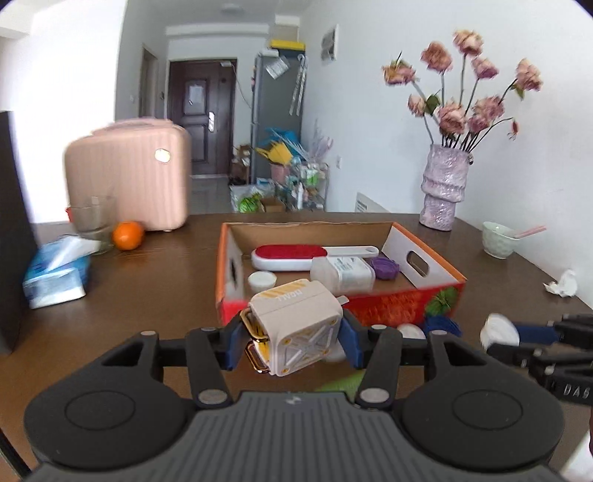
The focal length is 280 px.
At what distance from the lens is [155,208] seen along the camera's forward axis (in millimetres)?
536

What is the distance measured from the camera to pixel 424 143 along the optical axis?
104.4cm

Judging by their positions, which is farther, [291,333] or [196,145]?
[196,145]

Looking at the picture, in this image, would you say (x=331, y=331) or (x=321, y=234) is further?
(x=321, y=234)

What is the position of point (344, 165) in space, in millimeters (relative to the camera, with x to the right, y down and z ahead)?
(355, -590, 1909)

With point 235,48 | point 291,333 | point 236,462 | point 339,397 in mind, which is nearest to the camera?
point 236,462

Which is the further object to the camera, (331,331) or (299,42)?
(299,42)

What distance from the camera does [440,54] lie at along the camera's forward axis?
432mm

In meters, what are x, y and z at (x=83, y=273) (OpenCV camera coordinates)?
(-0.343, 0.041, 0.351)

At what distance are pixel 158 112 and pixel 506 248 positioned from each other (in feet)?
14.946

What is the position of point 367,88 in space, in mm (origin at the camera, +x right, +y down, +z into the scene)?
(444, -972, 1448)

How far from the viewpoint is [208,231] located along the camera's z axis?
595 mm

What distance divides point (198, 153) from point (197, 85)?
1.209m

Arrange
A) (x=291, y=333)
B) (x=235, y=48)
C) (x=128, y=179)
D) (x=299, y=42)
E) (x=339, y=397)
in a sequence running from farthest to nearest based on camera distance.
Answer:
(x=235, y=48) → (x=299, y=42) → (x=128, y=179) → (x=291, y=333) → (x=339, y=397)

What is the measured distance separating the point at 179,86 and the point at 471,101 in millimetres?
4563

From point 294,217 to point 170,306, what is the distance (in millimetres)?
425

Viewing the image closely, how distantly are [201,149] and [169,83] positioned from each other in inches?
53.31

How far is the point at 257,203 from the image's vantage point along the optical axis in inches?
102.20

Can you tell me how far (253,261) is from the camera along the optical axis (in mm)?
456

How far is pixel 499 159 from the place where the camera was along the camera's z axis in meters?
0.661

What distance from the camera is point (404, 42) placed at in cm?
100.4

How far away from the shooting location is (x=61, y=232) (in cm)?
52.8

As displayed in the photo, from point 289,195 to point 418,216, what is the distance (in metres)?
1.700
